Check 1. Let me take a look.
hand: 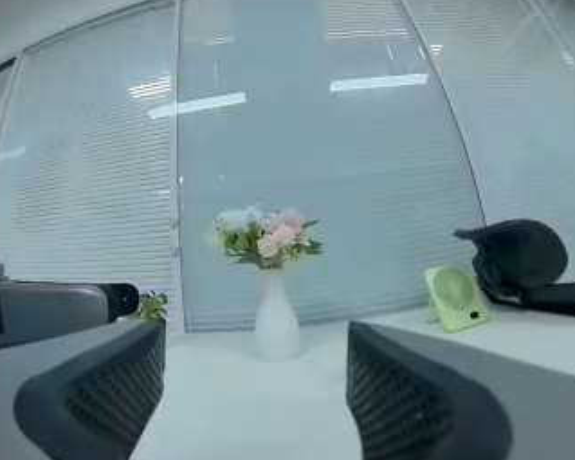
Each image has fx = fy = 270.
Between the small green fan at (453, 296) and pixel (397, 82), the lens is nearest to the small green fan at (453, 296).
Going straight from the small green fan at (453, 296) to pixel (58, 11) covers 236.8 cm.
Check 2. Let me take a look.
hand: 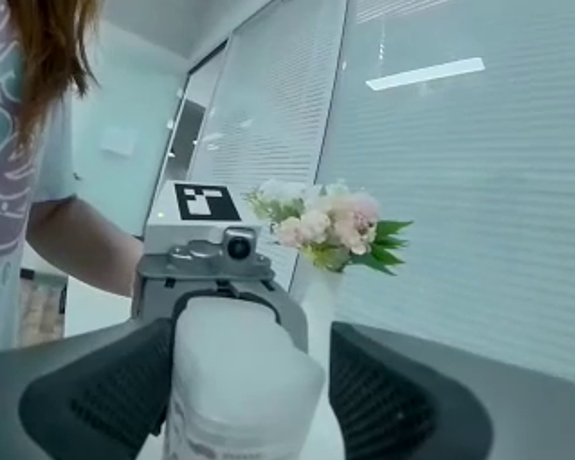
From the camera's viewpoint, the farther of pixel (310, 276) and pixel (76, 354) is pixel (310, 276).
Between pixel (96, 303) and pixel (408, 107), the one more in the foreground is pixel (96, 303).
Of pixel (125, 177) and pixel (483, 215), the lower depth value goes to pixel (483, 215).
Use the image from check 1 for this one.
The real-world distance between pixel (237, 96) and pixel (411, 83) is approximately 70.3 cm.
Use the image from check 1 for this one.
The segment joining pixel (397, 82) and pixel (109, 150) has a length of 119.6 cm.
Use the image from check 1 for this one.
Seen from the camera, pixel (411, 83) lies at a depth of 96.7 cm.
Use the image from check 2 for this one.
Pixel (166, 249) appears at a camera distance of 19.3 cm.
